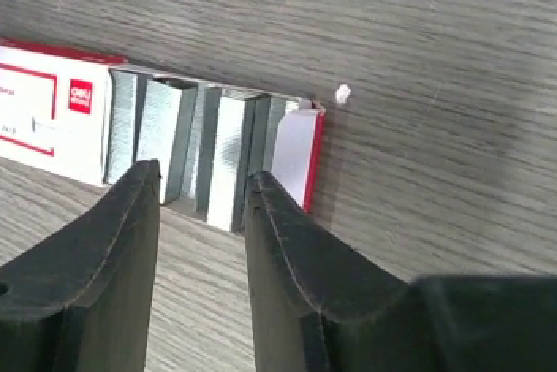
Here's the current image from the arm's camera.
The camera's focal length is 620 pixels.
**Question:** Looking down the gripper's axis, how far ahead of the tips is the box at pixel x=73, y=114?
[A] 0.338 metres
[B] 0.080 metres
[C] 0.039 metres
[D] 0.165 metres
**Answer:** C

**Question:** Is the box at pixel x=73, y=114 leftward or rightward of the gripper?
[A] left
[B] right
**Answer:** A

